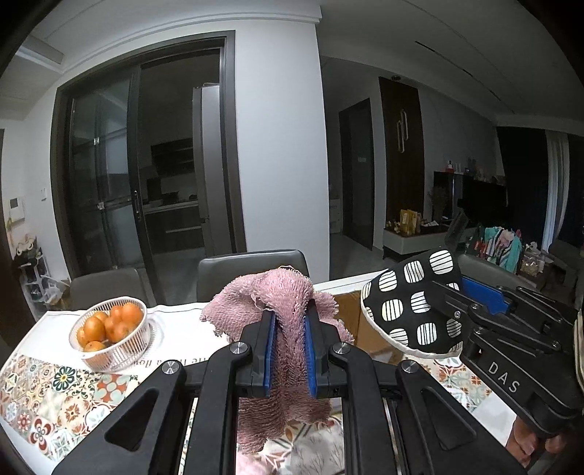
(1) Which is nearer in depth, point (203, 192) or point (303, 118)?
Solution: I'd say point (303, 118).
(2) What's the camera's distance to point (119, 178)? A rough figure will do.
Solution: I'd say 1.2 m.
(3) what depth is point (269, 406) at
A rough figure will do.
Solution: Somewhere near 0.1 m.
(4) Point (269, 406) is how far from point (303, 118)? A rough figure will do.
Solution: approx 1.5 m
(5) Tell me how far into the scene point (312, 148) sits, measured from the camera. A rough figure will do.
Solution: Somewhere near 1.4 m.
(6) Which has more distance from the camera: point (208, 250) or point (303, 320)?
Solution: I think point (208, 250).
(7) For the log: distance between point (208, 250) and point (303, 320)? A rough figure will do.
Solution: It's about 1.7 m.
